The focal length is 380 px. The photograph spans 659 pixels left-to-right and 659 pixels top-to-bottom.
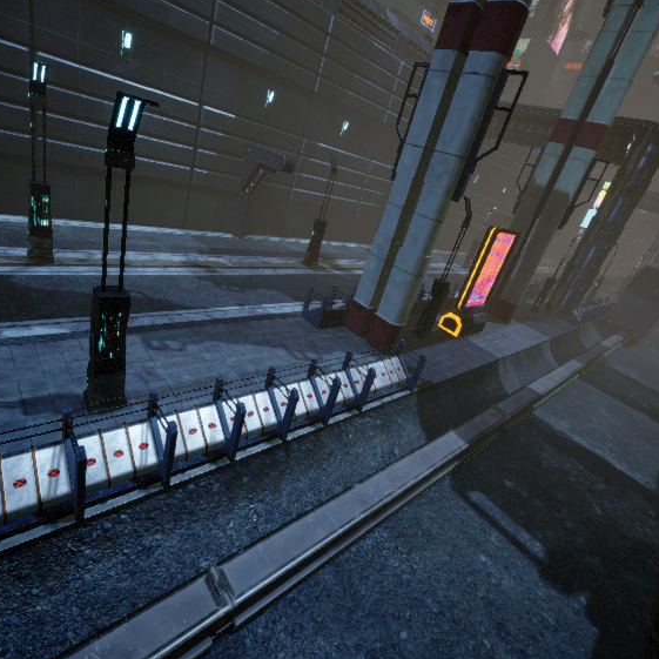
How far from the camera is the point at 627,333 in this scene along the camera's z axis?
93.9 ft

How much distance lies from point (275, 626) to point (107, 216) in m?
6.95

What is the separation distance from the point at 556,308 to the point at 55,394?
2953 centimetres

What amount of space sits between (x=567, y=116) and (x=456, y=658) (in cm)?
2081

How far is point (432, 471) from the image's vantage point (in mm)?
9177

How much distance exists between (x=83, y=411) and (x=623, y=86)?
22.6 metres

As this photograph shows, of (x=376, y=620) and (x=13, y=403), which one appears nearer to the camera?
(x=376, y=620)

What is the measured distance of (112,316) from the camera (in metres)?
7.01

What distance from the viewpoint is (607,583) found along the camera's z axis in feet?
27.9

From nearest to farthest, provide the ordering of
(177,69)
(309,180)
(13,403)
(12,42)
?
(13,403)
(12,42)
(177,69)
(309,180)

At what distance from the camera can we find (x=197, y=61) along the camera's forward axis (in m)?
16.2

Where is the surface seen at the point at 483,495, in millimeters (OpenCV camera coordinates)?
(4029, 4298, 9887)

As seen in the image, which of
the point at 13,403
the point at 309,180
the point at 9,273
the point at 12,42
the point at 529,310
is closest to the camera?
the point at 13,403

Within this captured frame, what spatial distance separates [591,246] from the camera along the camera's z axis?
25.0 meters

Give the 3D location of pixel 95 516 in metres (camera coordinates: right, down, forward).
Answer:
(-3.44, 2.74, 5.81)

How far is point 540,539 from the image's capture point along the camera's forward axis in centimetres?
908

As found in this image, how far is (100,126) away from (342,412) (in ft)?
49.7

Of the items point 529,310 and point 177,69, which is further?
point 529,310

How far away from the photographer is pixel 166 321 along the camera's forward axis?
36.5 ft

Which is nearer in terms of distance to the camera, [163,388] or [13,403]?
[13,403]

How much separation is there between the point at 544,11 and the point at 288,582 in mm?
66206

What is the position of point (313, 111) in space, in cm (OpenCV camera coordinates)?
(-91, -1238, 2073)

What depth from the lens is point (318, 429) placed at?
8787mm
